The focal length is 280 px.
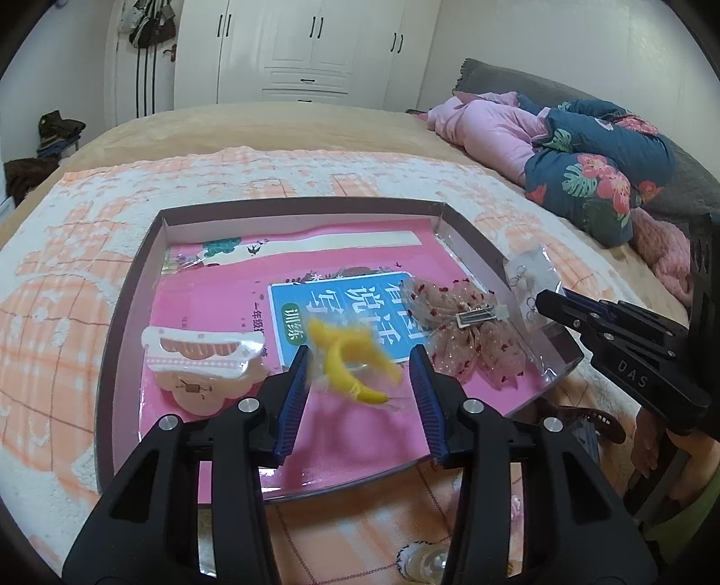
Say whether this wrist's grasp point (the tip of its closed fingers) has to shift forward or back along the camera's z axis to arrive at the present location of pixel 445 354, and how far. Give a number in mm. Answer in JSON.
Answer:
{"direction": "forward", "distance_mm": 37}

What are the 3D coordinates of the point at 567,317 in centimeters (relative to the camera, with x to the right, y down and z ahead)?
(13.6, 2.0, 14.4)

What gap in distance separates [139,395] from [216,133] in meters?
0.682

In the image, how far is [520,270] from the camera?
0.194 m

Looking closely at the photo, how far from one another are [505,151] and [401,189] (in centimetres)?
53.4

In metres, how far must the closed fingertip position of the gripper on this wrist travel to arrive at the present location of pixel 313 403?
0.042

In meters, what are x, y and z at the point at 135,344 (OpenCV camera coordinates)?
(-0.140, 0.036, 0.128)

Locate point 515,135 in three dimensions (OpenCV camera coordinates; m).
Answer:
(0.484, -0.473, 0.672)

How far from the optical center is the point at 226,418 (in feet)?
0.220

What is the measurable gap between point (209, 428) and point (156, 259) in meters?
0.182

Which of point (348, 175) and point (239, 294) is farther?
point (348, 175)

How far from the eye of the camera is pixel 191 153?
415 mm

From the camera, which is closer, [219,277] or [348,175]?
[219,277]

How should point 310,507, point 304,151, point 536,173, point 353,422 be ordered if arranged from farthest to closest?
point 536,173
point 304,151
point 353,422
point 310,507

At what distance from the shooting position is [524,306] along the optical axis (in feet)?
0.609

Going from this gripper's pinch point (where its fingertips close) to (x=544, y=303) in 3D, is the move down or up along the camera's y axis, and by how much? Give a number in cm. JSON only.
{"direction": "up", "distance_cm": 2.3}

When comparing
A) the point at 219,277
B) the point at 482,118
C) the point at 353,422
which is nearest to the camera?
the point at 353,422

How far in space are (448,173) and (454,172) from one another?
0.106 ft

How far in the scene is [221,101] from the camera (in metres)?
1.769

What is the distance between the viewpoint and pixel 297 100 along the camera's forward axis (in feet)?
6.695

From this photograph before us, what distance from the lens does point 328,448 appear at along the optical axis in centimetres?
12.6

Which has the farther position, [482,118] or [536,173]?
[482,118]

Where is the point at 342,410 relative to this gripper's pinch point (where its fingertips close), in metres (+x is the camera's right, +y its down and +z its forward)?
(-0.009, 0.034, 0.014)

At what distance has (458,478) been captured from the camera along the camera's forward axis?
0.122 metres

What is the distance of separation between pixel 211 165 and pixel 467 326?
423 millimetres

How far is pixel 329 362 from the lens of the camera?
10.7 centimetres

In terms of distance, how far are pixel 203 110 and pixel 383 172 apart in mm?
1072
